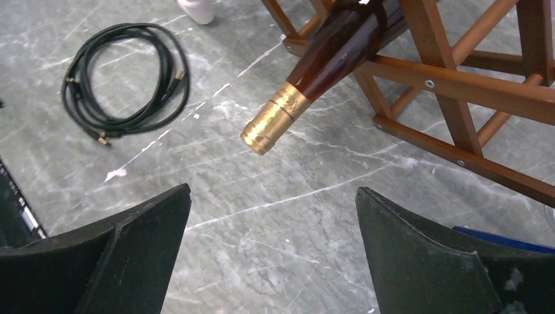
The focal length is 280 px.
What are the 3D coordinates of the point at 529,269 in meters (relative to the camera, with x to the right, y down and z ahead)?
(0.040, 0.018, 0.045)

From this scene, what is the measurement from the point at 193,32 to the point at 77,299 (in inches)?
15.68

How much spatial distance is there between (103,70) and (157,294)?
0.40 m

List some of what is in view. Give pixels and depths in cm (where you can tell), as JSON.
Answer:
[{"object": "coiled black cable", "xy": [125, 72]}, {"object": "bottle", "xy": [330, 49], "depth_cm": 22.9}]

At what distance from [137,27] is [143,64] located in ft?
0.17

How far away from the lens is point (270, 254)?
0.35 meters

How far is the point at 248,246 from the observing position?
35.7 centimetres

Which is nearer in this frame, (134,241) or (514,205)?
(134,241)

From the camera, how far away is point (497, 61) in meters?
0.30

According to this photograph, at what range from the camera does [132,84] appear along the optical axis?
0.40m

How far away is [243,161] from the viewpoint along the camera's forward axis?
1.218 ft

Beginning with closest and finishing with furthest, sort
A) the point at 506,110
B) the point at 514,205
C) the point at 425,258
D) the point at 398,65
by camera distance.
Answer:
the point at 425,258 → the point at 506,110 → the point at 398,65 → the point at 514,205

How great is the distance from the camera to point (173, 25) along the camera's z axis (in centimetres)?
40.3

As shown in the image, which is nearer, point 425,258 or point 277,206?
point 425,258

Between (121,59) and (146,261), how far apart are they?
0.39 m

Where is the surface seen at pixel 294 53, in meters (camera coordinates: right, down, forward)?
(0.016, -0.136, 0.379)

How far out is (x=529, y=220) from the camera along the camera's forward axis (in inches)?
13.33

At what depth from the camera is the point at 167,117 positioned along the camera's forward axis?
381 millimetres
